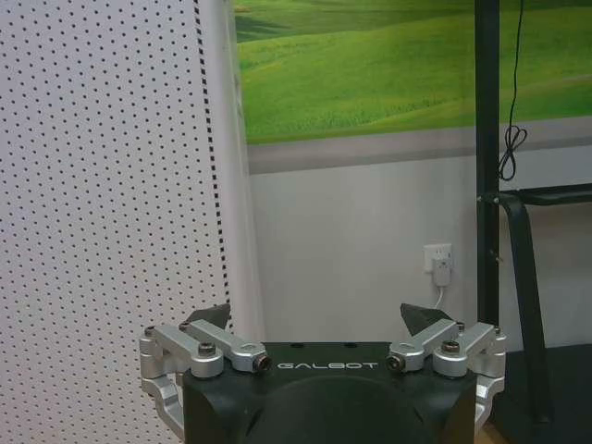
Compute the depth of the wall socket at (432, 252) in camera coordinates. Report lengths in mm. 1102 millimeters
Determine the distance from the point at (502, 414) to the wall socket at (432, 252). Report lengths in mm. 450 millimeters
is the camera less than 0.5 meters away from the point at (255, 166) No
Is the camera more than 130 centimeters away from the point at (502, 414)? No
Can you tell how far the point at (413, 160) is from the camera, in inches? 42.0 inches
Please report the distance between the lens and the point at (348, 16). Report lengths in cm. 100.4 centimeters
